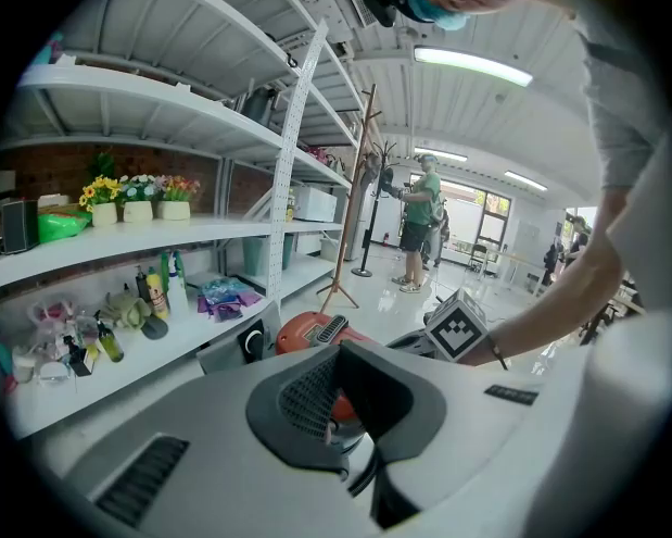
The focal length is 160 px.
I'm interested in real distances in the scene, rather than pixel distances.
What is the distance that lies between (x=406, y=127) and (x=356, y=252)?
9.497ft

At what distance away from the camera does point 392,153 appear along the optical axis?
405.2cm

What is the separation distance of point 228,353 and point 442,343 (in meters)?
0.42

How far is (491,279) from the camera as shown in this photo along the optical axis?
334.7cm

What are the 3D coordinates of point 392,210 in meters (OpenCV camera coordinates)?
(1.669, -1.738, 4.523)

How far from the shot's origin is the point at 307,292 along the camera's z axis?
1.46 m

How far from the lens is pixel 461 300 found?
0.18 metres

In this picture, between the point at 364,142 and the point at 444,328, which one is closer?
the point at 444,328

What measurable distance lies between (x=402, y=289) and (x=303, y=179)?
1.69m

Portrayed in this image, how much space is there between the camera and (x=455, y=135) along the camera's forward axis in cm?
226.0

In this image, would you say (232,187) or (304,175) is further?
(304,175)

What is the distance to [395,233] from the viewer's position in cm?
467.4

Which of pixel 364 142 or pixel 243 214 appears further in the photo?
pixel 243 214

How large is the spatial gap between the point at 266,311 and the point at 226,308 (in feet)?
1.37

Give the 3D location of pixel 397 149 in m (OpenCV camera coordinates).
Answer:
(1.684, -3.270, 3.699)

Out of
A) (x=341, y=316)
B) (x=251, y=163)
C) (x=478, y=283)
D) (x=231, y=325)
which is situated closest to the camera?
(x=341, y=316)

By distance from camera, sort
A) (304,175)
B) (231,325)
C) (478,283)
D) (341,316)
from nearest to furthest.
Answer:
(341,316) < (231,325) < (304,175) < (478,283)

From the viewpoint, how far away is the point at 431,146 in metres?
3.06

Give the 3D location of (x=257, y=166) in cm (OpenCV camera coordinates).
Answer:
(-63.7, -82.6, 112.4)

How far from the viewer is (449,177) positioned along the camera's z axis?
4022mm

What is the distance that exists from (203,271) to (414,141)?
470.4 cm

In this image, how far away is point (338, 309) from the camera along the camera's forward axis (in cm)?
127.6

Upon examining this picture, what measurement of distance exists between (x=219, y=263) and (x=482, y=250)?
16.534 feet
